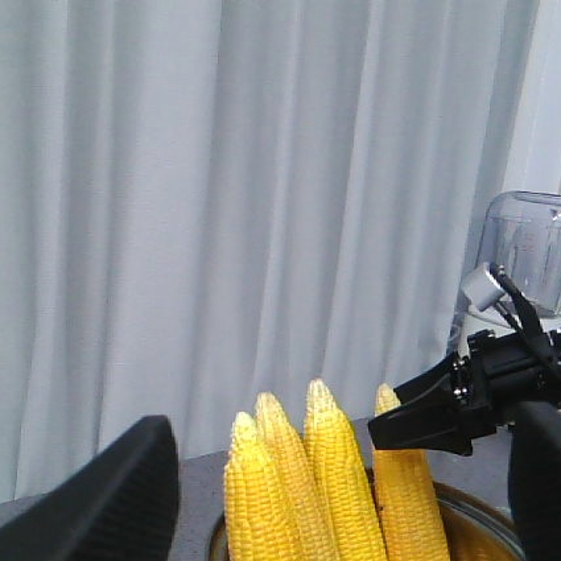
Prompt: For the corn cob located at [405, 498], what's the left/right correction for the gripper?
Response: Right 5.5 cm

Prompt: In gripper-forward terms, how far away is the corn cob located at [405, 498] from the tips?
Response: Approx. 29.6 cm

